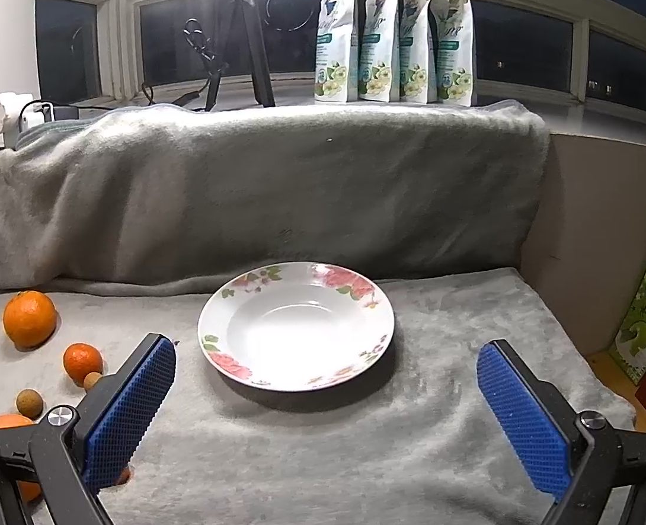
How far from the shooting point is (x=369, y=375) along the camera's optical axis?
305 millimetres

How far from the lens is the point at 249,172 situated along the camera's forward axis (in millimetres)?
353

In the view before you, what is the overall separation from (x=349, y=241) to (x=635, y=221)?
0.475m

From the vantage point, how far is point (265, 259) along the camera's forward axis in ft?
1.375

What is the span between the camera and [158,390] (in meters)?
0.096

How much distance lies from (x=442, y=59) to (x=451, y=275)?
0.330 metres

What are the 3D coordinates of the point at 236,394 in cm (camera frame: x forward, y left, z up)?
(28.9, 7.3, -11.3)

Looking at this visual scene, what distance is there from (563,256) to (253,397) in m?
0.457

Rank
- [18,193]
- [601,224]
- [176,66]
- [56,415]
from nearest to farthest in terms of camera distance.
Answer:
[56,415], [18,193], [601,224], [176,66]

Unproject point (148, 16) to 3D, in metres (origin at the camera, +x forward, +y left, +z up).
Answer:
(0.864, 0.560, 0.768)

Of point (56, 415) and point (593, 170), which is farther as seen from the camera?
point (593, 170)

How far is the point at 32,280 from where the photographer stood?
0.382m

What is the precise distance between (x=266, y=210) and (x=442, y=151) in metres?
0.196

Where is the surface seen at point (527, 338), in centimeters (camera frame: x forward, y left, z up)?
(32.1, -20.5, -8.0)

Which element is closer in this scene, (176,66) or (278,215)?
(278,215)

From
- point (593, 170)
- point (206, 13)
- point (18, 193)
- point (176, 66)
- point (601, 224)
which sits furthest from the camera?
point (176, 66)

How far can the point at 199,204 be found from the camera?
36.0 centimetres

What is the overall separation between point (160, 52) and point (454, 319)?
114.4cm

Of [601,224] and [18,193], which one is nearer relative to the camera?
[18,193]

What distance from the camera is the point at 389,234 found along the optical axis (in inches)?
15.86

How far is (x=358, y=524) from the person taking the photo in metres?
0.188

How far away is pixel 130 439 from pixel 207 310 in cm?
27.0

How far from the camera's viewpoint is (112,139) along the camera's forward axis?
33.1 centimetres
